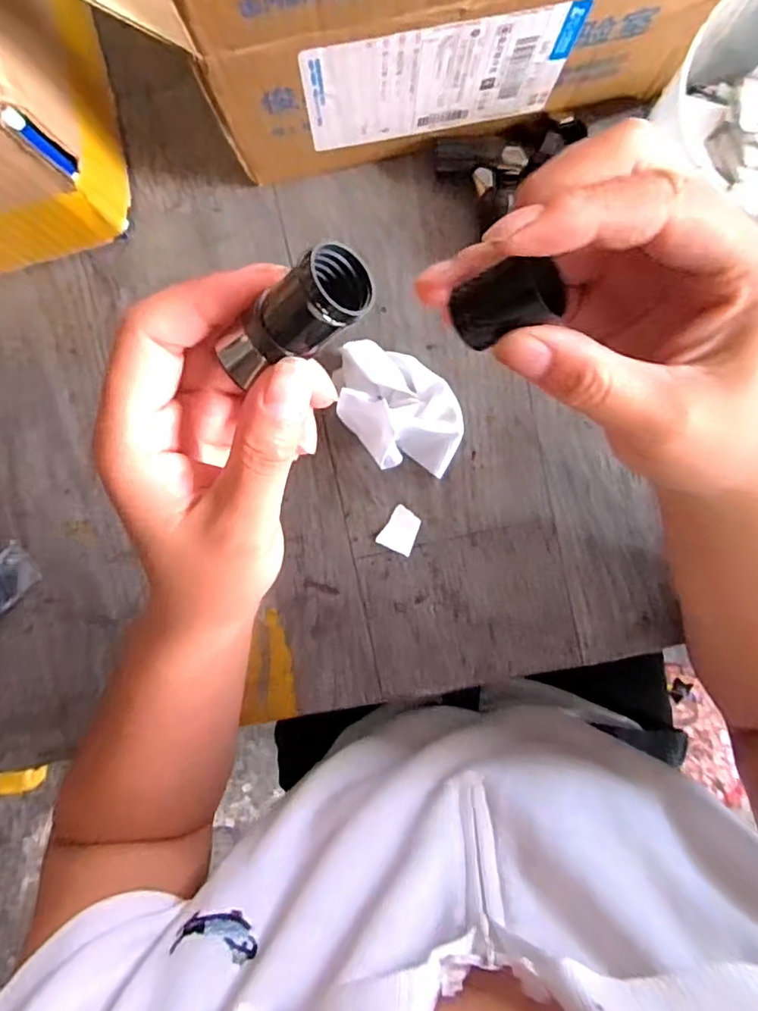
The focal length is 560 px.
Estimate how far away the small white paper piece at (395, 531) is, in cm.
34.5
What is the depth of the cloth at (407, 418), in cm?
32.8
